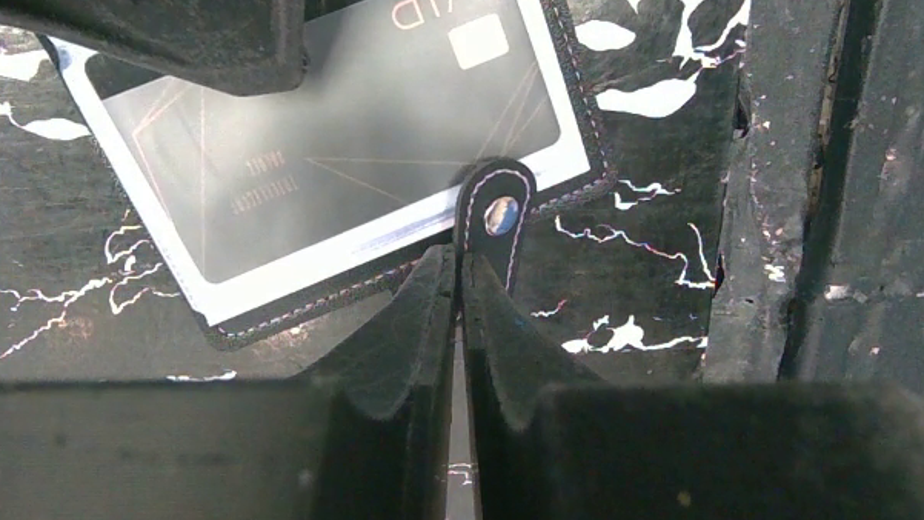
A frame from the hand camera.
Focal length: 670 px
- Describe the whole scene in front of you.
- A dark holder with a stitched edge and a clear window lies on a black surface marked with white veins and blotches. A strap with a round metal snap sticks out from its edge, near the tips of my dark gripper fingers. On the right, a worn dark edge or strip runs along the surface.
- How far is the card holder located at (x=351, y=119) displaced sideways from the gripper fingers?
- The sideways correction needed to align the end effector with the card holder located at (x=351, y=119) is 2.2 centimetres to the left.
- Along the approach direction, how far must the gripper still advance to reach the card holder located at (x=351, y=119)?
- The forward offset of the card holder located at (x=351, y=119) from the gripper's fingertips along the gripper's pointing direction is 1.8 centimetres.
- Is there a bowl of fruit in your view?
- No, there is no bowl of fruit in view.
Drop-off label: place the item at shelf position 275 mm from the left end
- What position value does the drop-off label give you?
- The label gives 275 mm.
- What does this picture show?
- It shows dark gripper fingers at the strap of a stitched card holder lying on a black surface with white veins.
